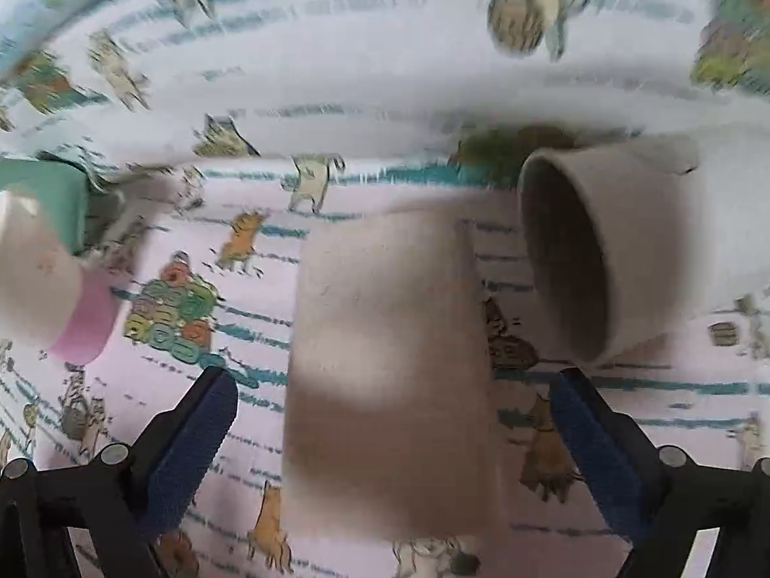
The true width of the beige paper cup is 5.9cm.
